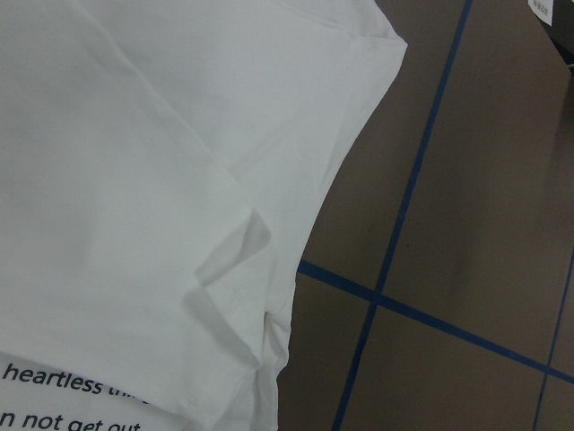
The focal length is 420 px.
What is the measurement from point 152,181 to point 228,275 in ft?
0.251

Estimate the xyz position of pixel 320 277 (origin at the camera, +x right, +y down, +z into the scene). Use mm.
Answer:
(26, 47, 330)

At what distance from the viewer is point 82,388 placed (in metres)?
0.227

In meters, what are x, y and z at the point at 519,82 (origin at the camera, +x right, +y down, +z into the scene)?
(0.279, -0.163, 0.499)

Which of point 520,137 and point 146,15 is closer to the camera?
point 146,15

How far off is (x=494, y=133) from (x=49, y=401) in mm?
479

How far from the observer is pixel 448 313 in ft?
1.437

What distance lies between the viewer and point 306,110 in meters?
0.308

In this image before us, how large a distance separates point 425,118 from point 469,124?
0.075 metres

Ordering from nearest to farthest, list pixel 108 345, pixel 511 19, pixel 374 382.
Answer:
pixel 108 345 < pixel 374 382 < pixel 511 19

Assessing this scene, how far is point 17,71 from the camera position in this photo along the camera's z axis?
0.666ft

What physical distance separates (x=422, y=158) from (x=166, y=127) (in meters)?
0.250

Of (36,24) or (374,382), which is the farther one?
(374,382)

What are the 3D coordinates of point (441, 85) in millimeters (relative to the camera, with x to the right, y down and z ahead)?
(151, -129, 408)

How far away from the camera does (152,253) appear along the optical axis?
244 mm

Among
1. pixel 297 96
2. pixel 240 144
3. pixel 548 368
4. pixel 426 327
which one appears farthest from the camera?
pixel 548 368

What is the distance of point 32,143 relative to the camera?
0.208 metres

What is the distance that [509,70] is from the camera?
0.483m

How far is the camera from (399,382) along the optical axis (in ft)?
1.297

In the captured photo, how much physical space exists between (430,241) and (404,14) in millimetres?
211

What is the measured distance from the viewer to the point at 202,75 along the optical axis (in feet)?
0.856

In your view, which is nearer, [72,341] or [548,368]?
[72,341]

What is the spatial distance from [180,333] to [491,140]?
39.6cm
